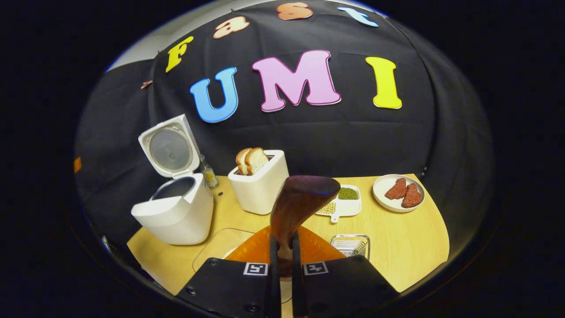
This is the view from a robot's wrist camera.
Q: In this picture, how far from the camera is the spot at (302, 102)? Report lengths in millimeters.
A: About 558 millimeters.
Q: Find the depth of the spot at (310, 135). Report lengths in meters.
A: About 0.617 meters.
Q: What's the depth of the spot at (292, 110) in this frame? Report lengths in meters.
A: About 0.583 meters.
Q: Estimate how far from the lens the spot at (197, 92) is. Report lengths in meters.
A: About 0.614 meters.
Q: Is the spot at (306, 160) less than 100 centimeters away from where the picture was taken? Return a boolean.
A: True
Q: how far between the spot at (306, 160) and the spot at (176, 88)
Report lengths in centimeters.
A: About 99.6 centimeters.
